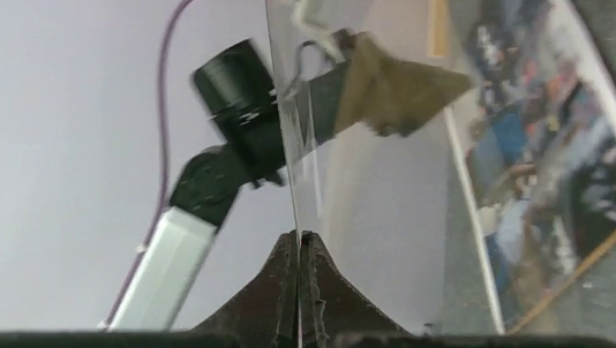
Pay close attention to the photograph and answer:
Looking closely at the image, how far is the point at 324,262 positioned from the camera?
0.11 m

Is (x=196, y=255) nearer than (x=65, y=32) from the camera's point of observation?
Yes

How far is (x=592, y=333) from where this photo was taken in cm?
40.9

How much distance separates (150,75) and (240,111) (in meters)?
0.45

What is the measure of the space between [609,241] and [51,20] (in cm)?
85.3

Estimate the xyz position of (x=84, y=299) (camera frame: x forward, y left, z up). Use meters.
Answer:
(0.833, 0.377, -0.212)

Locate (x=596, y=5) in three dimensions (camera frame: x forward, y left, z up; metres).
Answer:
(0.423, -0.244, 0.143)

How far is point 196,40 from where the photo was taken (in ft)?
2.76

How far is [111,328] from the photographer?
476mm

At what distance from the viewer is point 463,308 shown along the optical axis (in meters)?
0.69

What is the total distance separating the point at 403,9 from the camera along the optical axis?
85.3 centimetres

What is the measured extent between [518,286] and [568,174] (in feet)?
0.47

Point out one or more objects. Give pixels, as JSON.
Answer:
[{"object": "clear pane", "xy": [280, 47]}]

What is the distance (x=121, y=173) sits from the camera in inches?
32.89

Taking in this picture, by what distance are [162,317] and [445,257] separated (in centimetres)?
46.5

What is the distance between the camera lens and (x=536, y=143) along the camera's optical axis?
506 millimetres

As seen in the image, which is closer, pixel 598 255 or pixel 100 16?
pixel 598 255

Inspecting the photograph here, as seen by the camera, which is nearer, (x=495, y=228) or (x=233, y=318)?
(x=233, y=318)
